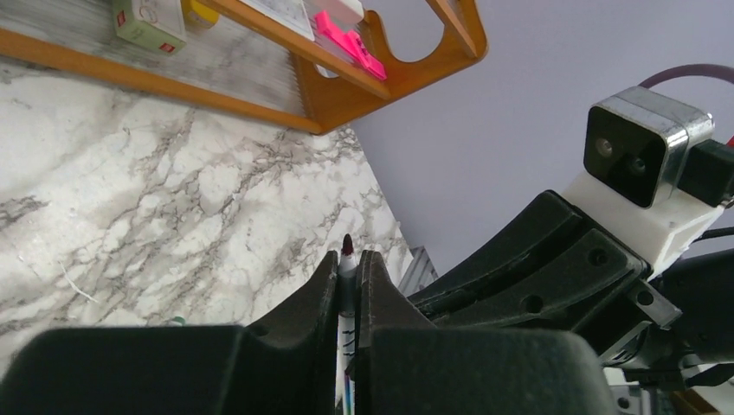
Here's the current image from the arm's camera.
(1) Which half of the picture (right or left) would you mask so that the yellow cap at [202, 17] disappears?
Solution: Left
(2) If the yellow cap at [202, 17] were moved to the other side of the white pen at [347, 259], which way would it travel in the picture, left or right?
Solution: Right
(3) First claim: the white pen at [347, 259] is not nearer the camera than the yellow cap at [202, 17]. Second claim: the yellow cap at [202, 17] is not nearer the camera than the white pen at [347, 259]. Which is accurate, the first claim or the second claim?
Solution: The second claim
